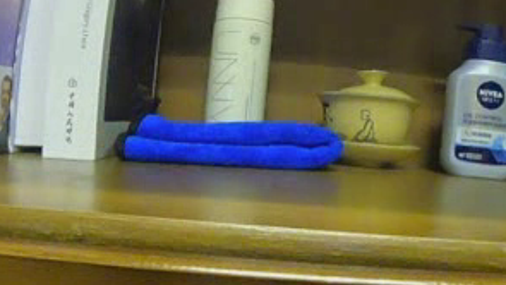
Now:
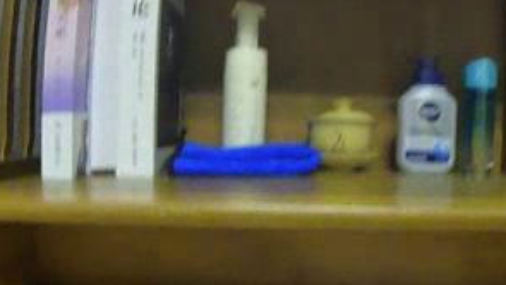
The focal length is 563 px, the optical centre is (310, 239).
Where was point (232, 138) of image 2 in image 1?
[218, 112]
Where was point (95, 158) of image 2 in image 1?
[19, 131]
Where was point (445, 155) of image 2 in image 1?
out of view
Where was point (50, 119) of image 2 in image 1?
out of view
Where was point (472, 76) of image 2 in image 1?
out of view
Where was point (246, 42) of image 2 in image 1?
out of view
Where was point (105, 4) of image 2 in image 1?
out of view
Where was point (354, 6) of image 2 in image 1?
out of view
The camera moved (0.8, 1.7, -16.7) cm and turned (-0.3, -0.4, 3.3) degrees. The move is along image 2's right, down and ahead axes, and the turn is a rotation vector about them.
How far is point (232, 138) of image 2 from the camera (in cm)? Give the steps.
Same point in image 1: (218, 112)
Lens distortion: too large to triangulate
Depth by eye ≈ 54.9 cm
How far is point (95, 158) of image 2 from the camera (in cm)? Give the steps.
Same point in image 1: (19, 131)
Lens distortion: too large to triangulate
Depth by eye ≈ 50.0 cm
